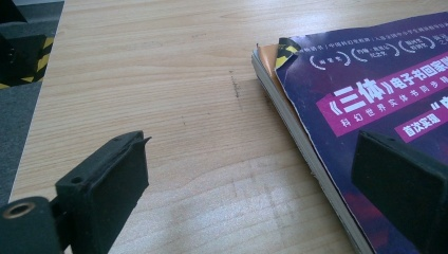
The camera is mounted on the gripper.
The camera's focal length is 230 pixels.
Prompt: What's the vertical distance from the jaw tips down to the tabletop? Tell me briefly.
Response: The fingertips are 3.4 cm off the tabletop.

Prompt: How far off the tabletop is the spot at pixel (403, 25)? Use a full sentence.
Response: Measured up from the tabletop, the spot at pixel (403, 25) is at 2.4 cm.

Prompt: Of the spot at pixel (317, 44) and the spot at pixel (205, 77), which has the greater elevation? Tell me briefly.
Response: The one that's higher is the spot at pixel (317, 44).

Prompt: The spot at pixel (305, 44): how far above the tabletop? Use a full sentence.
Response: Relative to the tabletop, the height of the spot at pixel (305, 44) is 2.9 cm.

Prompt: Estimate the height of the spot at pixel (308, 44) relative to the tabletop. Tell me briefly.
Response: The spot at pixel (308, 44) is 2.9 cm above the tabletop.

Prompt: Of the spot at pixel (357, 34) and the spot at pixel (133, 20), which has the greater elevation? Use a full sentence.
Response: Of the spot at pixel (357, 34) and the spot at pixel (133, 20), the spot at pixel (357, 34) is higher.

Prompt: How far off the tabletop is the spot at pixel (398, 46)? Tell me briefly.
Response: The spot at pixel (398, 46) is 2.3 cm above the tabletop.

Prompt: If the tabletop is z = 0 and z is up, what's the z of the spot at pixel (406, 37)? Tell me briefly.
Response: The spot at pixel (406, 37) is 2.3 cm above the tabletop.

